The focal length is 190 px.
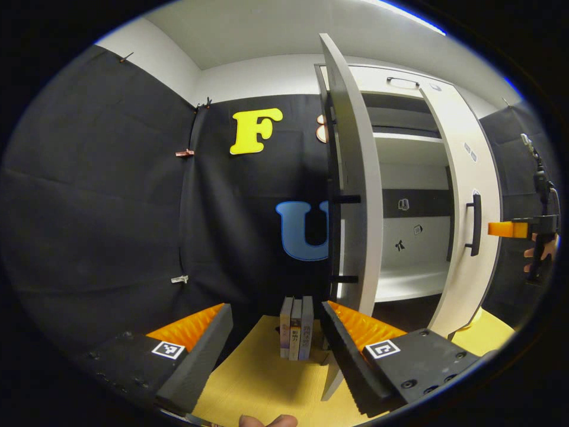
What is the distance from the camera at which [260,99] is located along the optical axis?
0.929 metres

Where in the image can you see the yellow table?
[259, 385]

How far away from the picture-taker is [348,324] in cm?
10.1

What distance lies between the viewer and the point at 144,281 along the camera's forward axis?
57.1 centimetres

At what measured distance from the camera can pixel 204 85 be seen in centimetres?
102.2

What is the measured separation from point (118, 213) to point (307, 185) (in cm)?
82.3

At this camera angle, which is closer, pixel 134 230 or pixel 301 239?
pixel 134 230

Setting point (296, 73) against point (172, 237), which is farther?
point (296, 73)

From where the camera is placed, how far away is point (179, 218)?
2.757 ft

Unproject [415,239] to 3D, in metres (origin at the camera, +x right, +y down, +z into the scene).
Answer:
(0.537, 0.119, 0.637)

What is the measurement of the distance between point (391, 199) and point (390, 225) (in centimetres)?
11.6

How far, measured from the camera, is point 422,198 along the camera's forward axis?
24.87 inches

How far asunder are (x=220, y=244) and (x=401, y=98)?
99.9 centimetres

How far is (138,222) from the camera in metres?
0.596

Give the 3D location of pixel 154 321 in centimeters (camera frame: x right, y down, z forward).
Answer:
(-55.4, 53.2, 54.6)

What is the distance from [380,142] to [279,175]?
19.93 inches

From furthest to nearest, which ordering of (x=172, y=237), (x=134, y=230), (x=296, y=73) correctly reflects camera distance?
(x=296, y=73) > (x=172, y=237) > (x=134, y=230)

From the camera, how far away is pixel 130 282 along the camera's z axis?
0.497m
